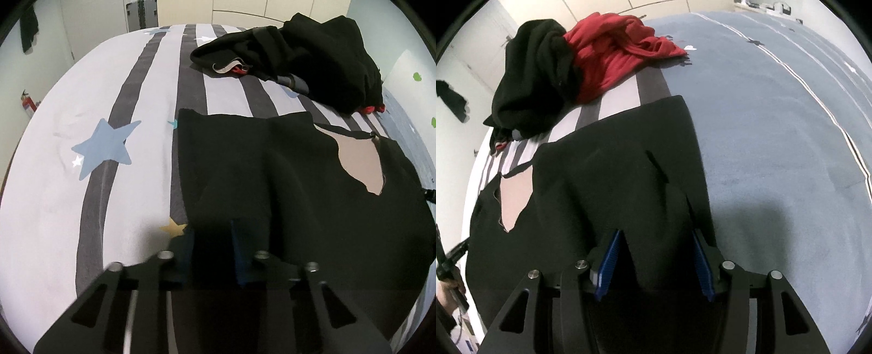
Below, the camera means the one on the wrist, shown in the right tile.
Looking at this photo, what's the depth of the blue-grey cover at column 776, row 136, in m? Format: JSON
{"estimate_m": 0.135}

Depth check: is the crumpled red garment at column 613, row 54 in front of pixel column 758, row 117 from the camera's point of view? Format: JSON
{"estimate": false}

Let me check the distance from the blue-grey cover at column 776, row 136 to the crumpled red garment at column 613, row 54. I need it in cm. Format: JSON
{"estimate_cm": 27.0}

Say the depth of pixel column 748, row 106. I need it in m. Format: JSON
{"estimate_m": 0.157}

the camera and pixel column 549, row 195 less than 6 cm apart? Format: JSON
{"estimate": false}

